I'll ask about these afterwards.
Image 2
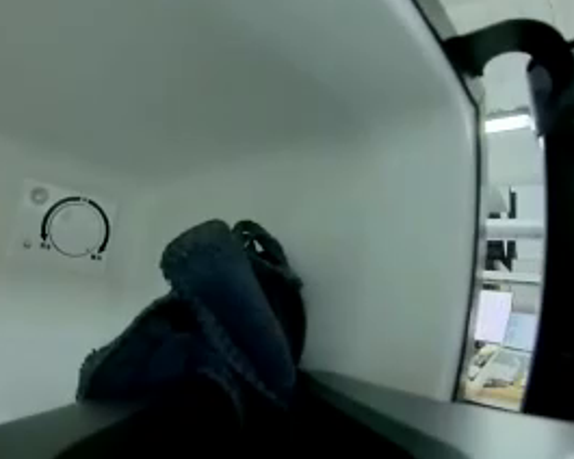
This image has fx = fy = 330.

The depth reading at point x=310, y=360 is 11.5 centimetres.
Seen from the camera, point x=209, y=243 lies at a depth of 9.5 centimetres.
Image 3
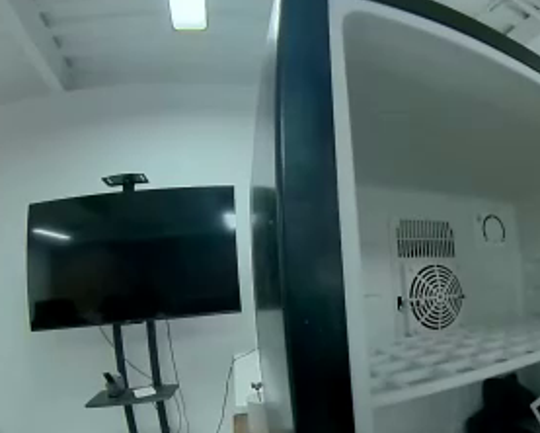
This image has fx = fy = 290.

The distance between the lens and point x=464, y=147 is 24.0 centimetres.
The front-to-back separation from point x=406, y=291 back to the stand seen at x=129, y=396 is 110.3 centimetres.
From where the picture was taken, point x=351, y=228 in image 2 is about 11.5 centimetres away.
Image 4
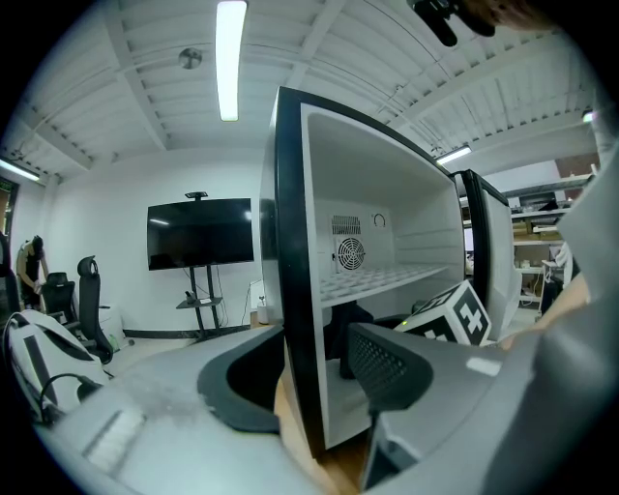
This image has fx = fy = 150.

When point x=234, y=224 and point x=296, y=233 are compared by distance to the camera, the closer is point x=296, y=233.
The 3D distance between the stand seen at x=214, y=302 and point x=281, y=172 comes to 172.6 centimetres.
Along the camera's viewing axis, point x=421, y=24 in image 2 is 7.0 centimetres out.
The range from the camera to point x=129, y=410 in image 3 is 161.7 centimetres.
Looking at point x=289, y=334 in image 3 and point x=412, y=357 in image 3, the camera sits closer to point x=289, y=334 in image 3.
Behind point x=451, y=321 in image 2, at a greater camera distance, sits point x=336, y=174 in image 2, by 3.1 centimetres.
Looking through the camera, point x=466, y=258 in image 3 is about 33.1 centimetres away.
